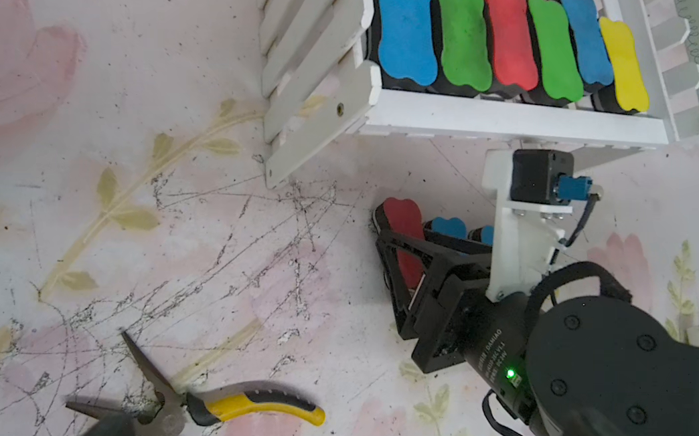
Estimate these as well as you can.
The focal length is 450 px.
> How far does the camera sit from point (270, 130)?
The z-distance from the camera to point (270, 130) is 345 mm.
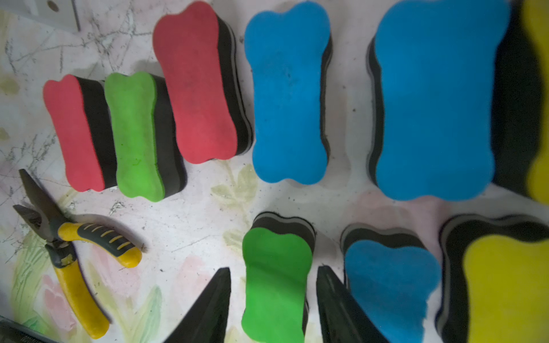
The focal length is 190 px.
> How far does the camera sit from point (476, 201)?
The z-distance from the camera to point (476, 201) is 89 mm.
